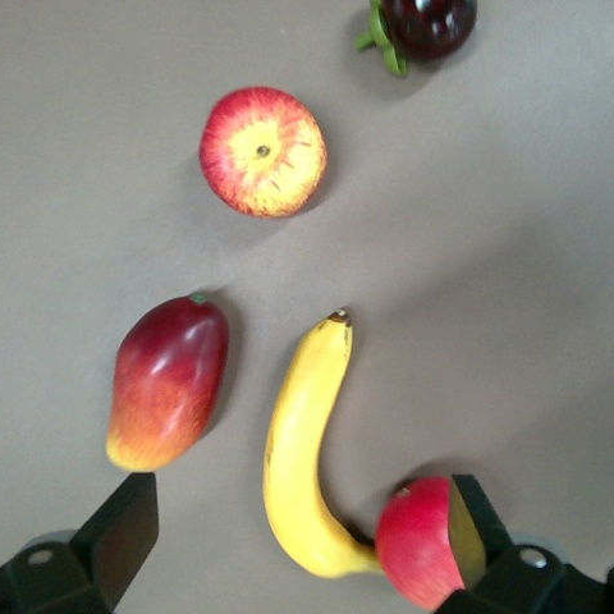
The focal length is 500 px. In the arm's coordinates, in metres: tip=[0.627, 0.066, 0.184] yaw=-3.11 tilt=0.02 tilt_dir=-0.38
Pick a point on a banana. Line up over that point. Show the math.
Banana: at (308, 531)
Spot straight below the gripper: (323, 390)
Error right in the image ≈ -0.012 m
Error up in the image ≈ -0.097 m
Image right, in the arm's axes = (cos(yaw), sin(yaw)) = (cos(-3.11), sin(-3.11)) = (-1.000, -0.032)
Image up, in the arm's axes = (-sin(yaw), cos(yaw)) = (0.032, -1.000)
Move = error right · image right + error up · image up = -0.012 · (-1.000, -0.032) + (-0.097) · (0.032, -1.000) = (0.009, 0.097) m
Goal = tip + move = (0.627, 0.066) + (0.009, 0.097) = (0.636, 0.163) m
Distance to move = √(0.009² + 0.097²) = 0.097 m
Already lined up (within 0.02 m)? 0.097 ≥ 0.02, so no
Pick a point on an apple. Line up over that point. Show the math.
Apple: at (262, 152)
Spot straight below the gripper: (323, 390)
Error right in the image ≈ -0.029 m
Error up in the image ≈ 0.142 m
Image right, in the arm's axes = (cos(yaw), sin(yaw)) = (cos(-3.11), sin(-3.11)) = (-1.000, -0.032)
Image up, in the arm's axes = (-sin(yaw), cos(yaw)) = (0.032, -1.000)
Move = error right · image right + error up · image up = -0.029 · (-1.000, -0.032) + 0.142 · (0.032, -1.000) = (0.034, -0.141) m
Goal = tip + move = (0.627, 0.066) + (0.034, -0.141) = (0.661, -0.075) m
Distance to move = √(0.034² + (-0.141)²) = 0.145 m
Already lined up (within 0.02 m)? 0.145 ≥ 0.02, so no
